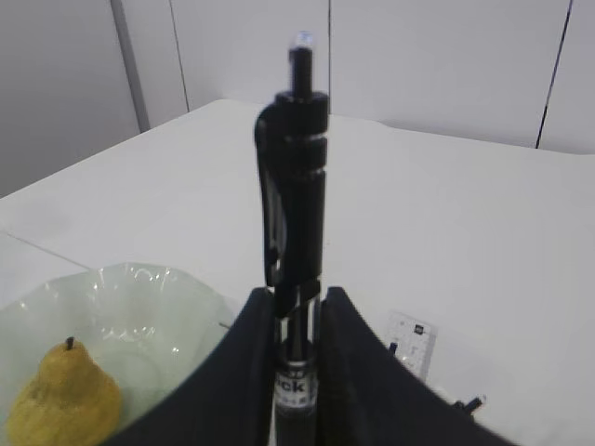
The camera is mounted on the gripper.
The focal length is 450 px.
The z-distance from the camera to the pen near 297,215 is 95 millimetres.
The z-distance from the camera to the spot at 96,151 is 1146 millimetres.
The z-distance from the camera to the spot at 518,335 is 425 millimetres.
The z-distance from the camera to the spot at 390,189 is 680 millimetres.
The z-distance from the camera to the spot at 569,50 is 691 millimetres.
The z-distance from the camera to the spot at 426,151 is 783 millimetres.
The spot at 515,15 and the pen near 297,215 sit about 756 millimetres from each other.
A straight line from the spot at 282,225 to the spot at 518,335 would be 405 millimetres long.
